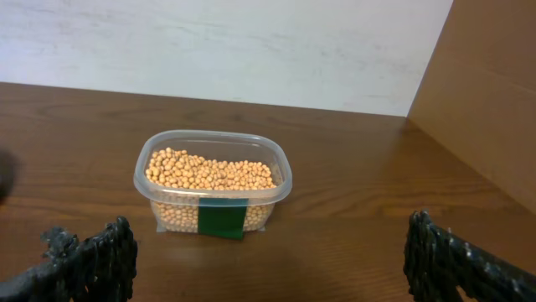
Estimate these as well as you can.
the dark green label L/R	left
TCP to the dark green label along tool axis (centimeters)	14.5
